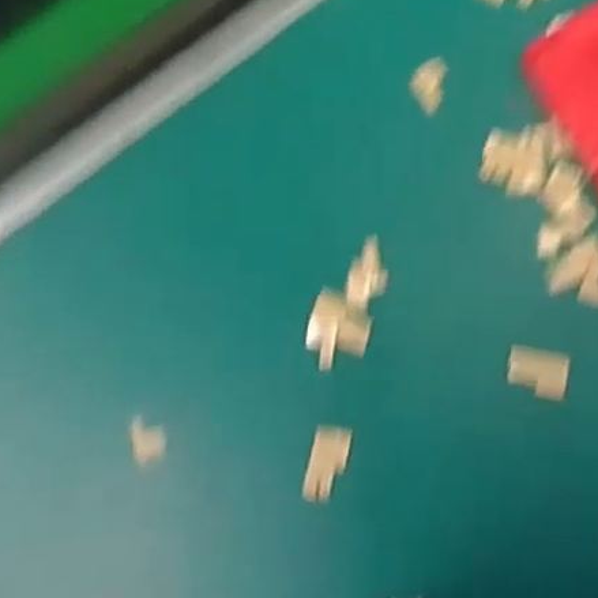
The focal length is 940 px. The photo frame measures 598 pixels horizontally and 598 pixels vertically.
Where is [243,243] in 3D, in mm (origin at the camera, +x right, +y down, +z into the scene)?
(-29, -30, 507)

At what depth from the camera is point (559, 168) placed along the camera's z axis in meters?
0.418

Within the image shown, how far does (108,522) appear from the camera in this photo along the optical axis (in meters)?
0.518

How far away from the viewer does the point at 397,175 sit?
1.631 ft

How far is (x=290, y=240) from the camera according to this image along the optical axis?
20.02 inches

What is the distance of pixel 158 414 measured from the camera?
0.518 metres

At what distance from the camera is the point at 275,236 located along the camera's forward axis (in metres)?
0.508

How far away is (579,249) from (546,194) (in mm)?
30

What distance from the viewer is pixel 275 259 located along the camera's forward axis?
0.511 m

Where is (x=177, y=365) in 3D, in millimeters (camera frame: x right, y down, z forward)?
(-64, 35, 518)

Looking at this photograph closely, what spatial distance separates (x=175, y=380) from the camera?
0.518 metres

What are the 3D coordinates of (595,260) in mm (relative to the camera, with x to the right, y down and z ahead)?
(136, -18, 417)

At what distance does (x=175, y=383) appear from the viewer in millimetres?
519
